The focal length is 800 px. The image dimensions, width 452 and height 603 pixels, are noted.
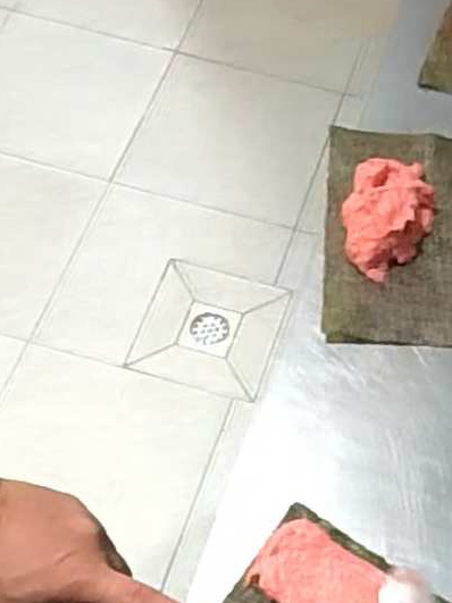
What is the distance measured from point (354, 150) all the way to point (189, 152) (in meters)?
1.173

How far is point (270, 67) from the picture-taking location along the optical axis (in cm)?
193.8

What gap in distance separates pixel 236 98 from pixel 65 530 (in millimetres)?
1537

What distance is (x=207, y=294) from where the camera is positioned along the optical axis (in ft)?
5.099

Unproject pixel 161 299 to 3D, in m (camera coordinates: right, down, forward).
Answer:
(-0.116, 0.000, 1.551)

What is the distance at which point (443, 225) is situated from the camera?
0.623 metres

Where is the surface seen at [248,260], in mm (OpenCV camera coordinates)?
(47, -77, 1604)

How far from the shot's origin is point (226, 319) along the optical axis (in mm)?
1540

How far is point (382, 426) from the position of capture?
1.772 feet

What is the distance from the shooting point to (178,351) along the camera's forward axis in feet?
4.965

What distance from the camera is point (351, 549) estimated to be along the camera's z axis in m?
0.494

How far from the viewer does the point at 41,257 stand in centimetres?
162.8

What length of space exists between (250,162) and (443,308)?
1.279m

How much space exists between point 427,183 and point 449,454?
0.221m

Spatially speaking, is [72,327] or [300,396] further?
[72,327]

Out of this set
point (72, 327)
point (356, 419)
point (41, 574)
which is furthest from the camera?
point (72, 327)

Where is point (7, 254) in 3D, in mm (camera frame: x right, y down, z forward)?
(-413, -83, 1636)

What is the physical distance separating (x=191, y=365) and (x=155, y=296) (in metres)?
0.151

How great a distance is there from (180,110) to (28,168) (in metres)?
0.350

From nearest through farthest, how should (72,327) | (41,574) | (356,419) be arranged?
(41,574) → (356,419) → (72,327)

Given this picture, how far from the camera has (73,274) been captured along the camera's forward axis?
1586 mm

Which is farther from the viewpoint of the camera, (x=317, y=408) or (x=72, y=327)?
(x=72, y=327)
